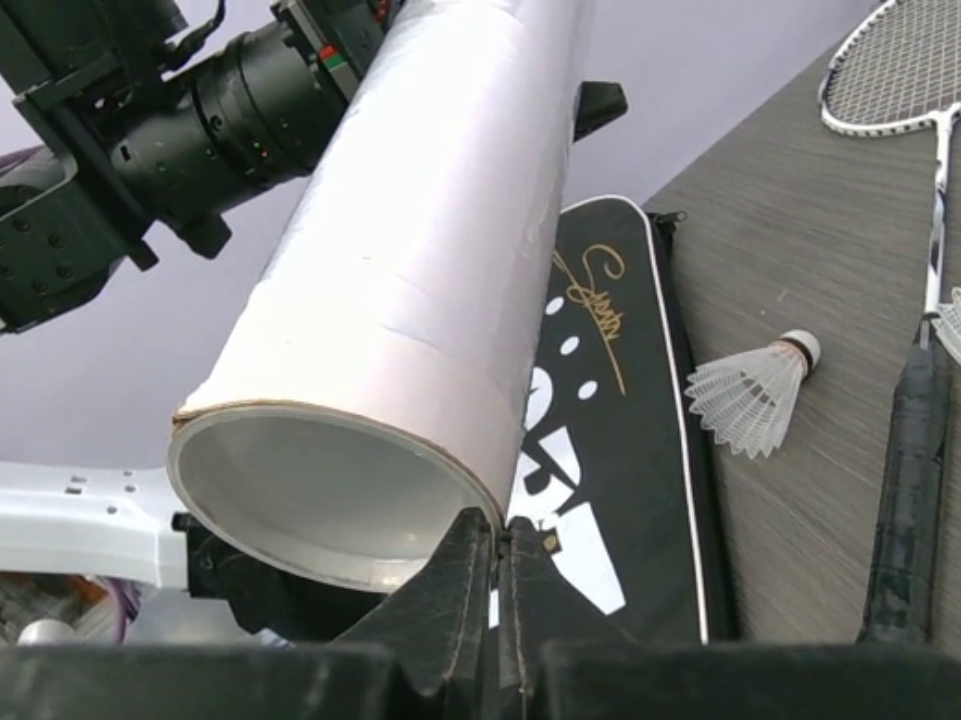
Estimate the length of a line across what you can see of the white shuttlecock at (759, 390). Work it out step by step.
Physical span ~ 5.3 cm
Opposite edges: (745, 352), (780, 442)
Apparent span = sqrt((780 - 745)**2 + (442 - 352)**2) = 97 px
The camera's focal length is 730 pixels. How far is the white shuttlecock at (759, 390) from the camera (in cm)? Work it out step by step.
Depth = focal length * physical span / apparent span = 730 * 5.3 / 97 = 39.9 cm
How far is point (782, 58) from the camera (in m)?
0.747
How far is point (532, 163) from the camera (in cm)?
17.9
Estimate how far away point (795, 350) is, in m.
0.412
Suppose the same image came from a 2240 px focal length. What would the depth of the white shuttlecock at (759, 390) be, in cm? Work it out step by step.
Depth = focal length * physical span / apparent span = 2240 * 5.3 / 97 = 122.4 cm
